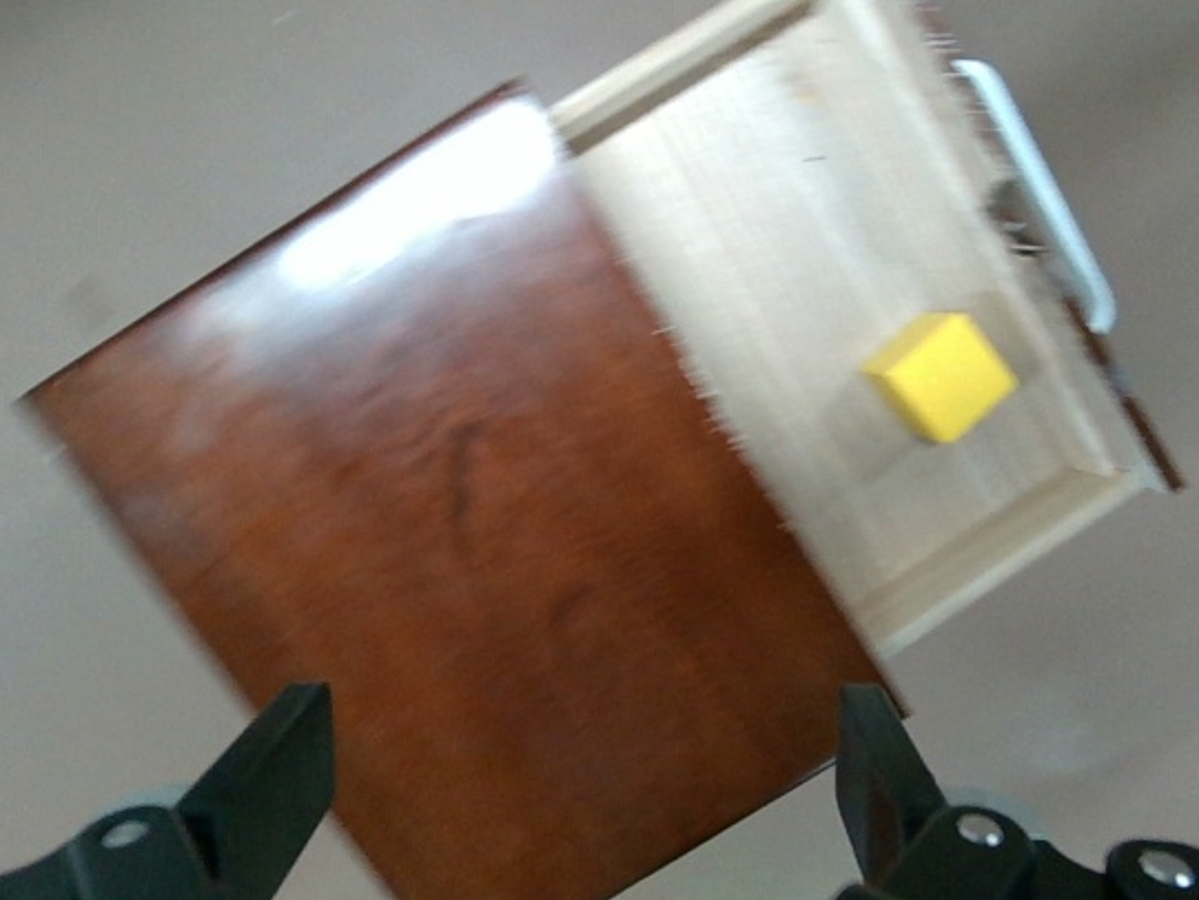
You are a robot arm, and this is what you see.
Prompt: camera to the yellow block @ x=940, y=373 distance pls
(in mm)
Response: 445mm

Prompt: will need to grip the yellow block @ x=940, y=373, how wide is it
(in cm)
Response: 6cm

